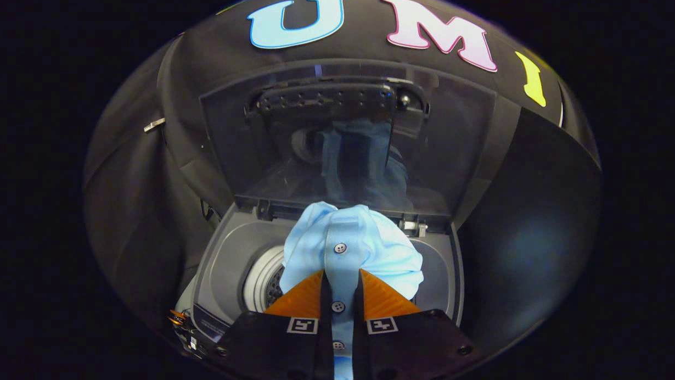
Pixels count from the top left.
quick check: the grey washing machine at column 223, row 258 or the light blue buttoned shirt at column 352, row 241 closer to cam? Answer in a sentence.
Answer: It looks like the light blue buttoned shirt is nearer.
Next, the distance between the light blue buttoned shirt at column 352, row 241 and the grey washing machine at column 223, row 258. [m] Tell me briefly.
Answer: approx 0.227 meters
What is the distance between the camera and the spot at column 282, row 92? [m] Tell me briefly.
Answer: Somewhere near 0.157 meters.
How far does the spot at column 207, row 148 sit from the spot at column 411, row 148? [m] Answer in a sentence.
Answer: That's roughly 0.791 meters.
i need the depth for the spot at column 254, row 76
[m] Tell me briefly.
Answer: Roughly 0.144 meters.
Tell me the distance from the viewpoint to the spot at column 432, row 250. [m] Tell me briefly.
Answer: 0.211 meters.
